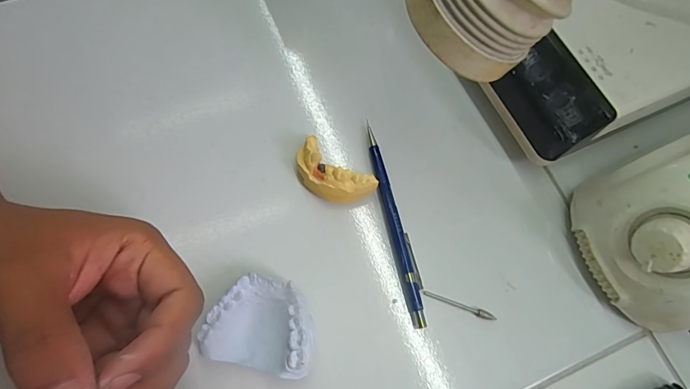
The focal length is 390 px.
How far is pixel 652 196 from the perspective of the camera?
0.21 m

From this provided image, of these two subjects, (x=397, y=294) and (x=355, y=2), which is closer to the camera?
(x=397, y=294)

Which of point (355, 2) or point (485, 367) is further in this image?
point (355, 2)

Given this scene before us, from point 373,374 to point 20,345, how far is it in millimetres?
169

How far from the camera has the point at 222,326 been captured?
8.67 inches

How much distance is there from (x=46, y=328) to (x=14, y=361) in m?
0.01

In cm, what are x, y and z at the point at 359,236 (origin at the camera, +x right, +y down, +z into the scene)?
(0.9, 2.7, 25.5)

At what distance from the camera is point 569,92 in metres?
0.23

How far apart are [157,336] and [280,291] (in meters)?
0.09

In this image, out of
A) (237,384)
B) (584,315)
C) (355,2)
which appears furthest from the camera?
(355,2)

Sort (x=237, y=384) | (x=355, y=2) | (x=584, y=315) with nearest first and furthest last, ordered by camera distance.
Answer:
(x=237, y=384) → (x=584, y=315) → (x=355, y=2)

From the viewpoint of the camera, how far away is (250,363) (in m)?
0.22

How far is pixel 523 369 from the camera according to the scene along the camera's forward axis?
0.23m

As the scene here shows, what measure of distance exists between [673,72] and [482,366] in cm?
20.6

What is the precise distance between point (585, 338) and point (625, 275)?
0.154 feet

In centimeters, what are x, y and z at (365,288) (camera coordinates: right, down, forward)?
(1.3, 5.9, 24.7)

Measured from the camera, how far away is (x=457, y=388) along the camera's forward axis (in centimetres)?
23.1

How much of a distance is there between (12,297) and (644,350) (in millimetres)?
323

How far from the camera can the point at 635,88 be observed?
8.79 inches

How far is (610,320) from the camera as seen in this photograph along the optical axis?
0.25 meters

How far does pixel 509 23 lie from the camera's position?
15.4cm

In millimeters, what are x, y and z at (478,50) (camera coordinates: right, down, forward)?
(55, -59, 162)
